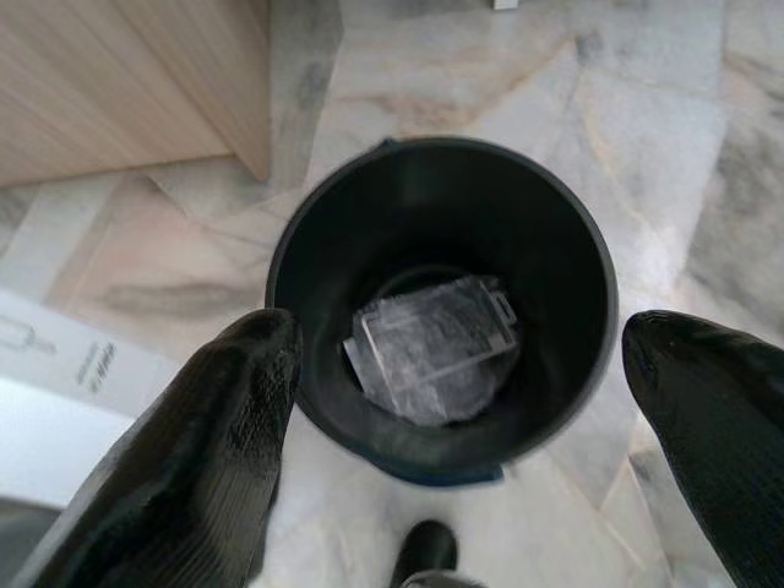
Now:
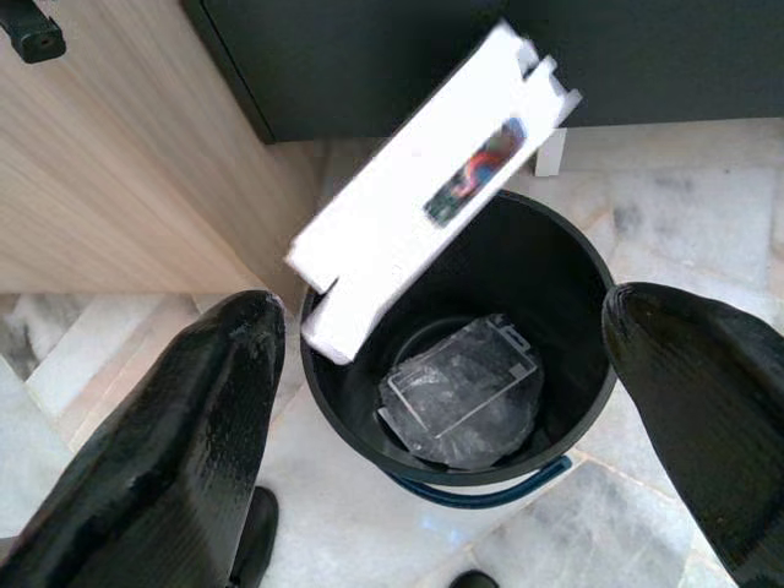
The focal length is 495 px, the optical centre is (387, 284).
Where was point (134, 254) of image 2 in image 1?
[82, 121]
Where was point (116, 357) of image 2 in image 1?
[81, 249]
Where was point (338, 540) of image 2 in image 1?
hidden
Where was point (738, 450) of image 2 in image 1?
on the gripper
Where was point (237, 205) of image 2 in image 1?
[194, 43]
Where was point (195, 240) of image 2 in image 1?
[153, 90]
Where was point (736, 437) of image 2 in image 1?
on the gripper
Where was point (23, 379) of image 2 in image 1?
out of view
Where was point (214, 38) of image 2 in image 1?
out of view
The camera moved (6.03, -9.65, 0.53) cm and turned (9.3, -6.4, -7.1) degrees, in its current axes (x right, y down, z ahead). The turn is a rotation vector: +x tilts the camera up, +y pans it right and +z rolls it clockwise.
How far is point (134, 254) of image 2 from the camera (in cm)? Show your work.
Same point in image 1: (82, 121)
Lens distortion: small
With the camera's turn undone = (82, 121) rotated by (-9.3, 6.4, 7.1) degrees = (179, 183)
Shift in y = 183 - 254 = -71 px
Pixels from centre = 183 - 284 = -101 px
Depth = (focal length * move down - pixels from centre * move ahead) / shift = (495 * (-9.65) - (-101) * 0.53) / (-71) = (-4776.75 - (-53.53)) / (-71) = -4723.22 / (-71) = 66.5 cm
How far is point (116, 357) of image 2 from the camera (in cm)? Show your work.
Same point in image 1: (81, 249)
Lens distortion: small
With the camera's turn undone = (81, 249) rotated by (-9.3, 6.4, 7.1) degrees = (155, 297)
Shift in y = 297 - 357 = -60 px
Pixels from centre = 297 - 284 = 13 px
Depth = (focal length * move down - pixels from centre * move ahead) / shift = (495 * (-9.65) - 13 * 0.53) / (-60) = (-4776.75 - 6.89) / (-60) = -4783.64 / (-60) = 79.7 cm
